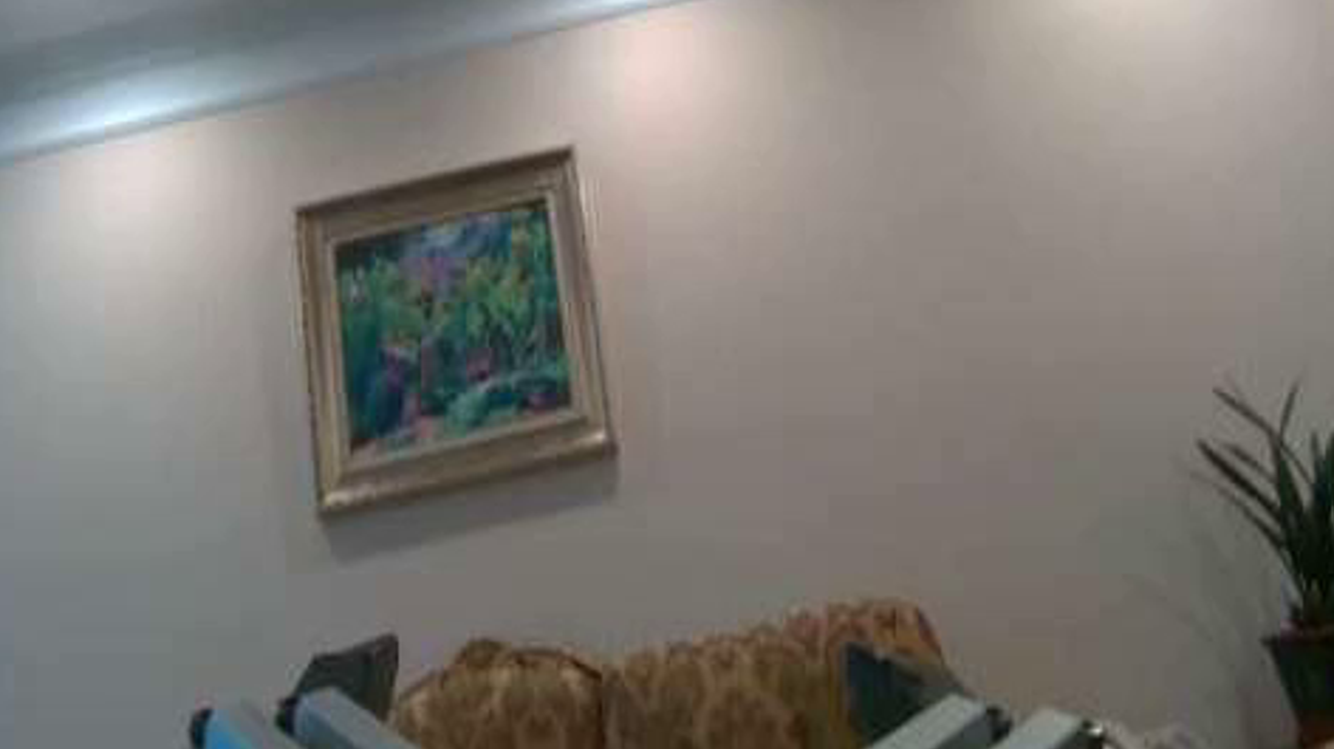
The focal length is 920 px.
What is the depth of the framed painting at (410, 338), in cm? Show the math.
Actual size ≈ 77.8 cm
Edge pixels: (306, 355), (596, 310)
Size in pixels = √((596 - 306)² + (355 - 310)²) = 293 px
Depth = focal length × actual size / size in pixels = 920 × 77.8 / 293 = 244.3 cm
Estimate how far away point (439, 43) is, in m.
2.650
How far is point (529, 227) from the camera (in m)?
2.488
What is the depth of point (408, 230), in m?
2.498
